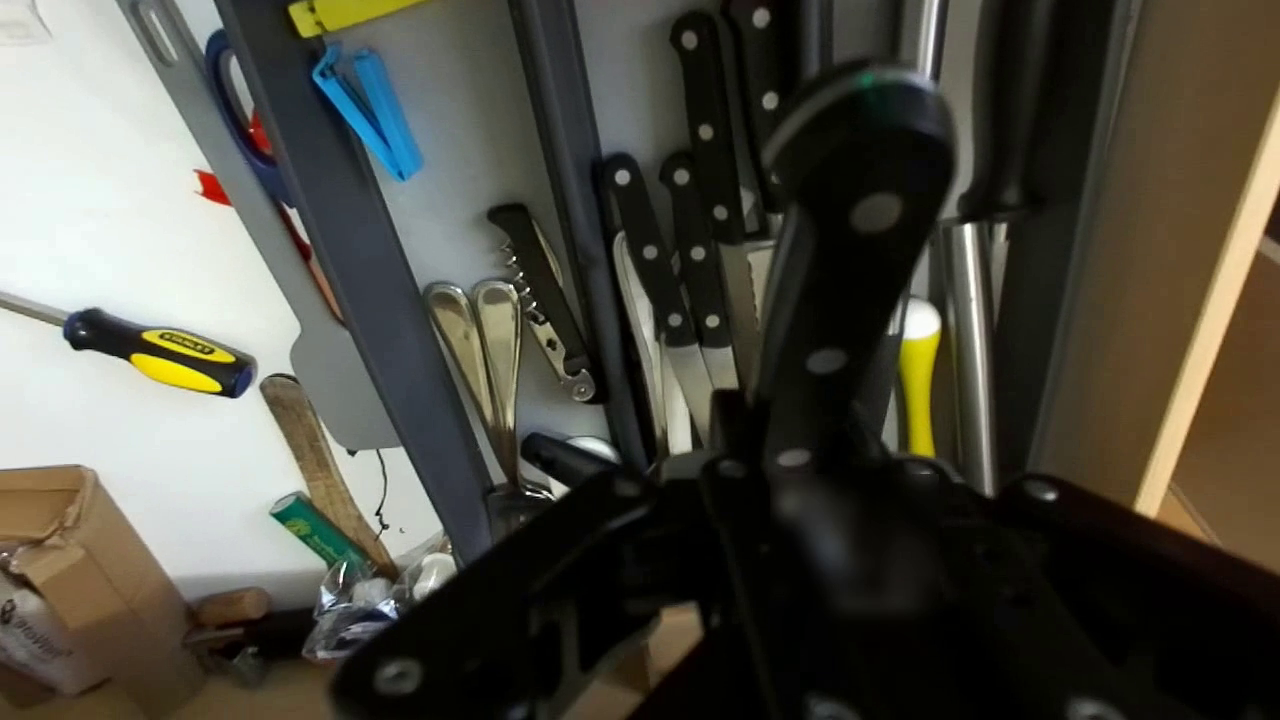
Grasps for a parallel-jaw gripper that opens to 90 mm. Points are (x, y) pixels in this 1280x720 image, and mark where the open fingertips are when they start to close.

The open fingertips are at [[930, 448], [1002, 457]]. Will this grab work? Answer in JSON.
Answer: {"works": true}

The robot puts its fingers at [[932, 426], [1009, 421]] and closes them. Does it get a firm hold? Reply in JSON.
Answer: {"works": true}

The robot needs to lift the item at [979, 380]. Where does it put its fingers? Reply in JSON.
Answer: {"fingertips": [[931, 388], [1010, 380]]}

